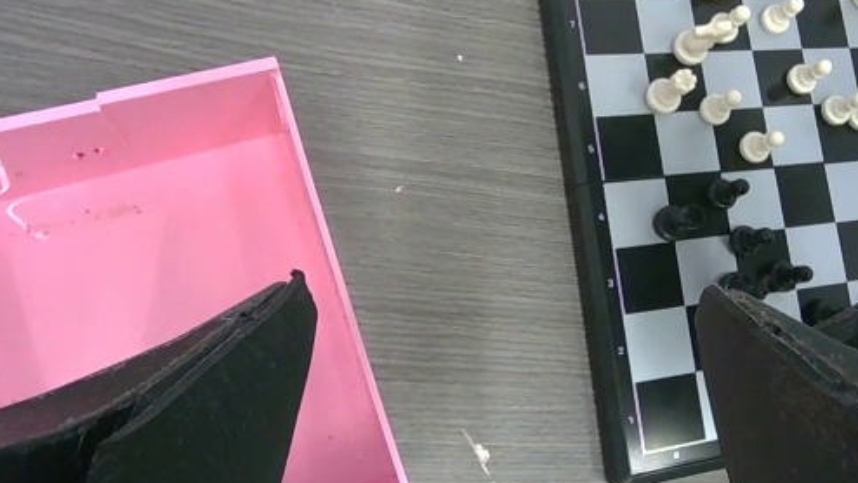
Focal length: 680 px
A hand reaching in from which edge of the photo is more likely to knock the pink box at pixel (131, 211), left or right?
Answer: left
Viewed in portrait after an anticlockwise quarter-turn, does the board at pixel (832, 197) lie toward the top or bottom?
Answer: top
